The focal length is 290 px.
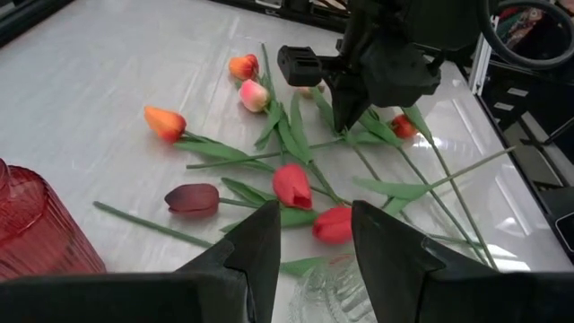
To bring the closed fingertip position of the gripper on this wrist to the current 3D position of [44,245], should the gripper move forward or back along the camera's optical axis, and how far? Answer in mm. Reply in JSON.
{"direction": "forward", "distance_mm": 37}

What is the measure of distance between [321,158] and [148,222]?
20.2cm

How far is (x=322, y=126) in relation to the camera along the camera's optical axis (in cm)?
39.8

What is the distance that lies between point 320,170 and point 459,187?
19.1 centimetres

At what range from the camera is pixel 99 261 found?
0.214 m

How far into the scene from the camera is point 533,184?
0.413m

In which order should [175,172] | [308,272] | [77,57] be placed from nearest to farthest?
[308,272] < [175,172] < [77,57]

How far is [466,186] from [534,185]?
4.79 inches

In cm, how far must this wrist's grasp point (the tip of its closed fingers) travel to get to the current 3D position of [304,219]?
18.0

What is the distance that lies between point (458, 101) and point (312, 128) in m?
0.317

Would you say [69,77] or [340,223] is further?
[69,77]

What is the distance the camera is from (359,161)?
1.214 ft

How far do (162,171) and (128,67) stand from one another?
187 millimetres

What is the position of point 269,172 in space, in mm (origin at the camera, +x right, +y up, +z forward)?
(-23, -9, 325)

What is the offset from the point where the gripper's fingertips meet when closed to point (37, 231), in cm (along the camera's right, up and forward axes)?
(-13.3, -1.4, 3.1)

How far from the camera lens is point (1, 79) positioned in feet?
1.069

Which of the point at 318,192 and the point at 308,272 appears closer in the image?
the point at 308,272

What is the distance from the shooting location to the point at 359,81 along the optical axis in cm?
29.8

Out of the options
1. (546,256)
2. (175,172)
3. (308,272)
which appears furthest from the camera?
(546,256)

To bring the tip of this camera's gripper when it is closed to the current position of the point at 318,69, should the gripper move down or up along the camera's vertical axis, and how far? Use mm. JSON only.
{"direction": "up", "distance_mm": 108}

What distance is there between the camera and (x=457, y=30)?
0.203 m

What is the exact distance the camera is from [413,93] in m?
0.243

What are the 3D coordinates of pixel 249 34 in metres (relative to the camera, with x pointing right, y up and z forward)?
(-0.071, 0.230, 0.514)

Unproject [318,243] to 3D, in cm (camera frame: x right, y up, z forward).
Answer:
(2.8, -7.7, 28.2)

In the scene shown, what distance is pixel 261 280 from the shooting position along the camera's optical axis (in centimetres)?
7.1

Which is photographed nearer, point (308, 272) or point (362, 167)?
point (308, 272)

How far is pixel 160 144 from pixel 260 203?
5.15 inches
